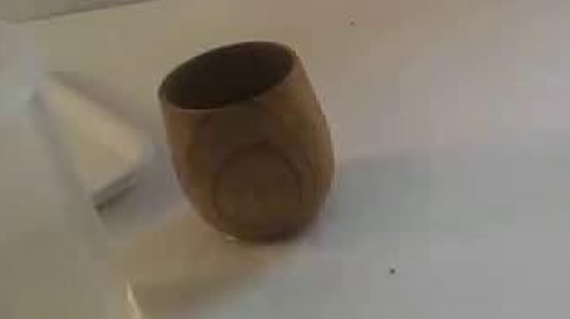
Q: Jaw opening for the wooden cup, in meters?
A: 0.079 meters
